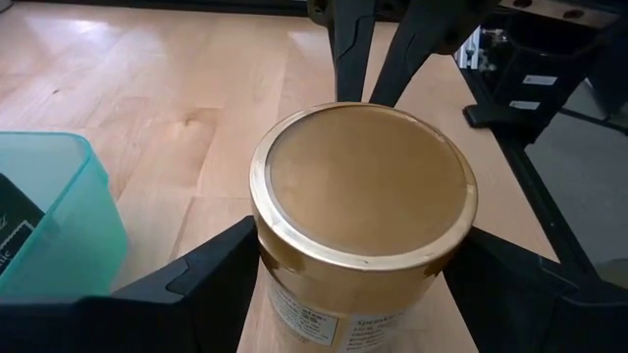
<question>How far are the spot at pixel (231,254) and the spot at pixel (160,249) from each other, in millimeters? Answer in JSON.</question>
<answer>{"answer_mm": 101}</answer>
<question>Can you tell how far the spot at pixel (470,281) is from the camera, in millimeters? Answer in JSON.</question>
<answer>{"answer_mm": 84}</answer>
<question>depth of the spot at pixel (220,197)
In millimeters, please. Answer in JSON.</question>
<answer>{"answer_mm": 182}</answer>
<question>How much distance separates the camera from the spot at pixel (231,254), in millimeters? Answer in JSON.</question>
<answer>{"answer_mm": 79}</answer>
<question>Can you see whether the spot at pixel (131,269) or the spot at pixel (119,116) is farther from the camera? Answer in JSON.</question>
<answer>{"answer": "spot at pixel (119,116)"}</answer>
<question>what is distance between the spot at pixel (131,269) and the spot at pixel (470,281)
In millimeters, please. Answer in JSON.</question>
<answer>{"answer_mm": 149}</answer>
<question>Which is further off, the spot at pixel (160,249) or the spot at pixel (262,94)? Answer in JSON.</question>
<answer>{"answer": "spot at pixel (262,94)"}</answer>
